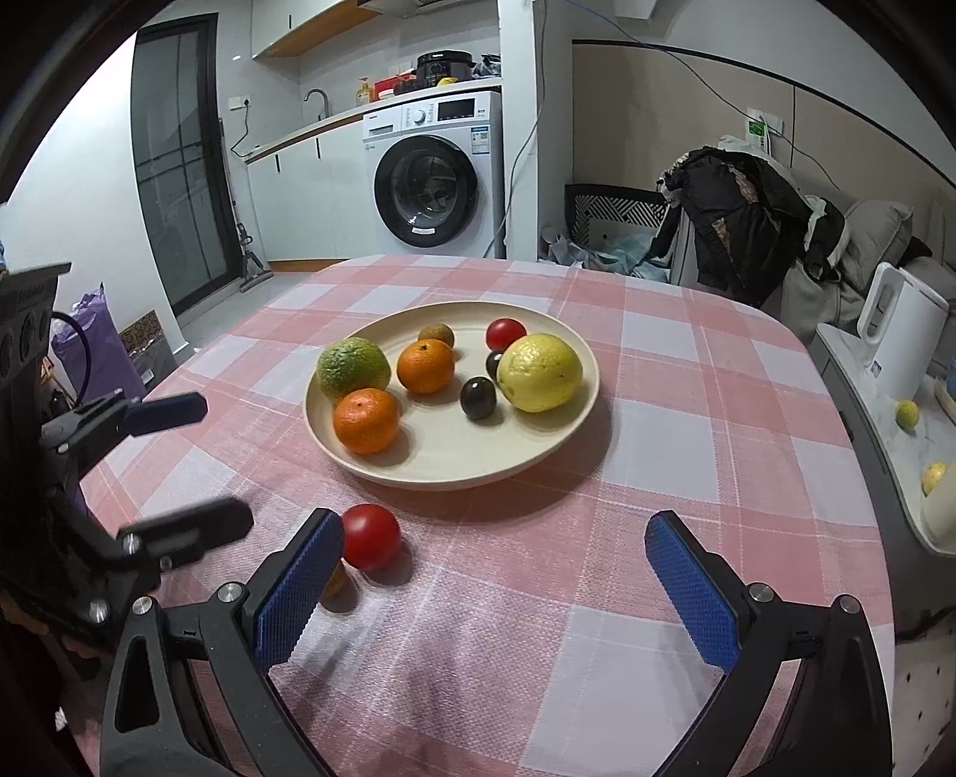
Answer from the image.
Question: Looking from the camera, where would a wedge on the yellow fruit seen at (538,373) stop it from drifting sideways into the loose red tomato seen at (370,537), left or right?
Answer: left

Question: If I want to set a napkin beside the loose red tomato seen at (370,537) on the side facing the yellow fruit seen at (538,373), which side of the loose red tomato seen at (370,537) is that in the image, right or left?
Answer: right

